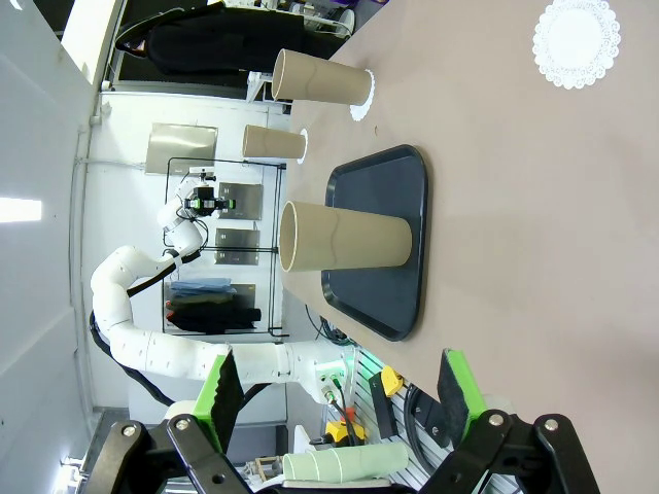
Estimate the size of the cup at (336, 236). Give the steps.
Real size ≈ 17.0 cm
Opposite edges: (280, 236), (411, 236)
Apparent size = 411 − 280 = 131 px
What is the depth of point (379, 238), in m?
0.46
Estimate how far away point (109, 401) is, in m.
3.78
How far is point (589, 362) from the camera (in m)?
0.23
